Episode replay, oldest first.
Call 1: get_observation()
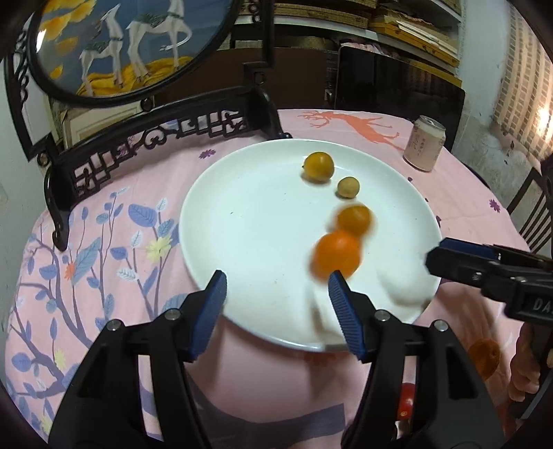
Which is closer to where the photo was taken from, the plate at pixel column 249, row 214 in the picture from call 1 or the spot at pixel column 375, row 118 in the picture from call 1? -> The plate at pixel column 249, row 214 in the picture from call 1
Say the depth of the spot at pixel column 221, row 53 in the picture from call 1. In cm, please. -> 71.2 centimeters
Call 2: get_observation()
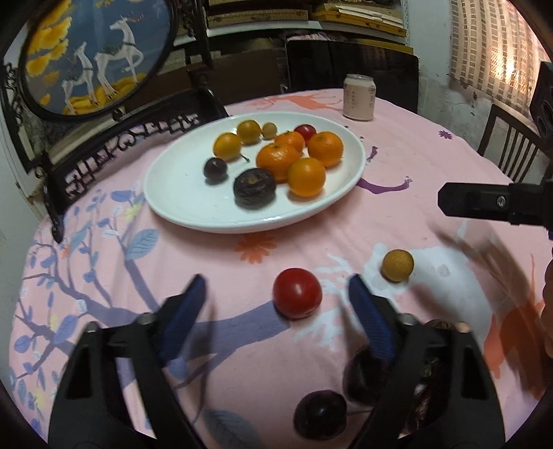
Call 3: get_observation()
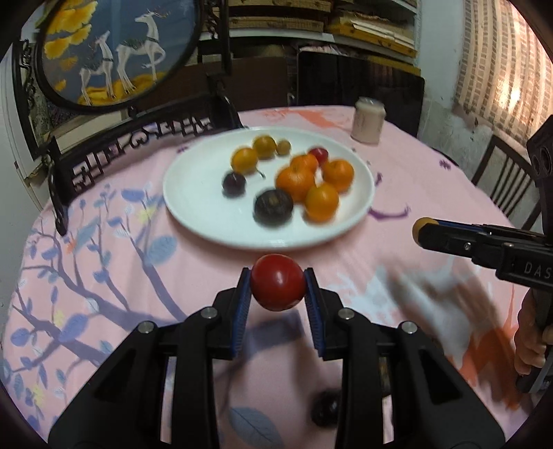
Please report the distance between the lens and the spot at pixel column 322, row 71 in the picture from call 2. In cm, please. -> 88.2 centimeters
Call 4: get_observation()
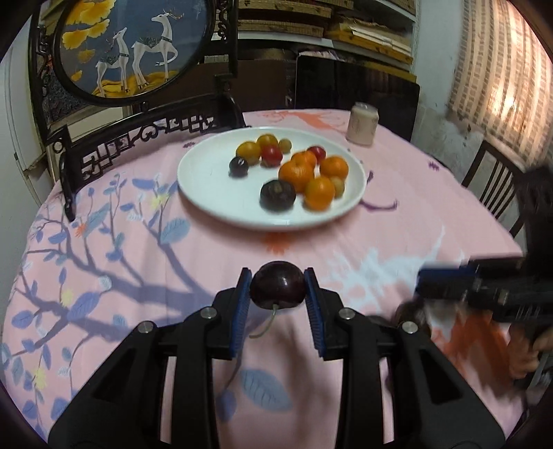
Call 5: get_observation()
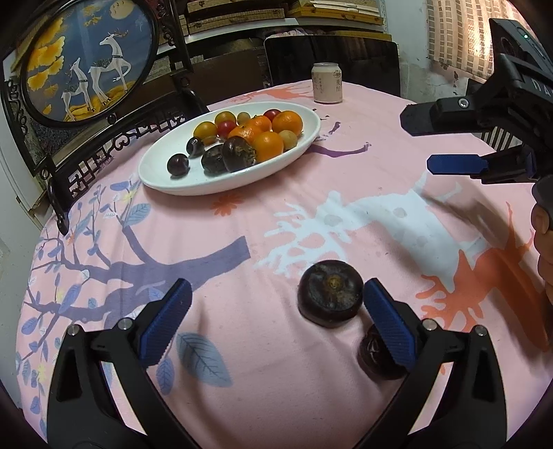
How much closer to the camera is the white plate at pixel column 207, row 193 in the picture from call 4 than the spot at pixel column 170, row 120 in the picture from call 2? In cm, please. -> 7.7 centimeters
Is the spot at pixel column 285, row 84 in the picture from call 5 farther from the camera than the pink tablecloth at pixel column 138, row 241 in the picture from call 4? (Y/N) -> Y
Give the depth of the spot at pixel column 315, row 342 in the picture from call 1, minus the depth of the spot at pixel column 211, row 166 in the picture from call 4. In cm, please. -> -19.3 centimeters
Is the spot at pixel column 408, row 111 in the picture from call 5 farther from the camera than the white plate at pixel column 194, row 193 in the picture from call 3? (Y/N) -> N
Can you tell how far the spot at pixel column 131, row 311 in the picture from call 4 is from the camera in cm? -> 14.4 centimeters
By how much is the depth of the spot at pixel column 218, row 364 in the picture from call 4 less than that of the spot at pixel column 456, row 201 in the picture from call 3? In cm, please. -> 13.2 centimeters
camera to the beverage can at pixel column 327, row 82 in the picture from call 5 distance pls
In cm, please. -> 35.9 centimeters
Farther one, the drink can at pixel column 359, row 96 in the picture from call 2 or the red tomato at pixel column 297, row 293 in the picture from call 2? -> The drink can
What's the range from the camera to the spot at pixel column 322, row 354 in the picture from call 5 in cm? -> 10.3 centimeters
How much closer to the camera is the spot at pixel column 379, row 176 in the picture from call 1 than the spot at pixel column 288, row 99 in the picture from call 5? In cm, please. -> 19.7 centimeters
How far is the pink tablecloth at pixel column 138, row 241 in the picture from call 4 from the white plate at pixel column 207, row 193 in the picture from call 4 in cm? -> 10.5 centimeters
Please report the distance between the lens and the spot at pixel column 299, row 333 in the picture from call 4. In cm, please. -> 15.0 centimeters
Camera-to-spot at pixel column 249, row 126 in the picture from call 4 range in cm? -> 40.1 centimeters
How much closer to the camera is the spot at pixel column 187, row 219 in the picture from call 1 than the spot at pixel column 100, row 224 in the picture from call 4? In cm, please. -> 4.1 centimeters
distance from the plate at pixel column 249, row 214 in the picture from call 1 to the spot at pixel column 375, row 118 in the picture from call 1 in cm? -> 45.4 centimeters
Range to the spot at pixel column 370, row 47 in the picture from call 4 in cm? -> 88.2 centimeters
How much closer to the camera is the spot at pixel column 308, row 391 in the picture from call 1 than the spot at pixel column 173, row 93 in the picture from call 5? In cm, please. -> 24.6 centimeters
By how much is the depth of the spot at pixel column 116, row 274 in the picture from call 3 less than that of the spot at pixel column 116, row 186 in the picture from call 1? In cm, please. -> 7.7 centimeters
